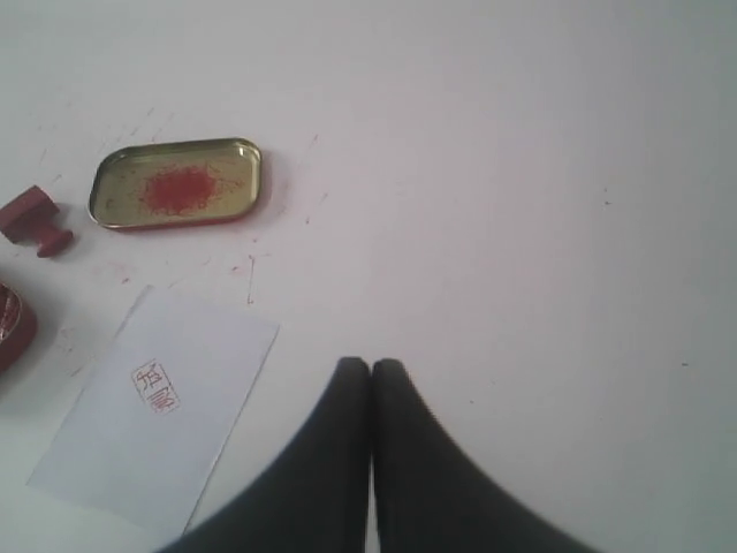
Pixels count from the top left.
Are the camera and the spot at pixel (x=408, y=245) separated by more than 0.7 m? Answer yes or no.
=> no
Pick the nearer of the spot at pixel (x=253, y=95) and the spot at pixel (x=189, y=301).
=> the spot at pixel (x=189, y=301)
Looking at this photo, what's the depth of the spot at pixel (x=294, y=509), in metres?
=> 0.067 m
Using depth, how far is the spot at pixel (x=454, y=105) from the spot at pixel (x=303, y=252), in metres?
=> 0.199 m
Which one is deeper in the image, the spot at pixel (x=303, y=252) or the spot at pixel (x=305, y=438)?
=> the spot at pixel (x=303, y=252)
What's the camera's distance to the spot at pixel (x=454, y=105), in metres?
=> 0.509 m
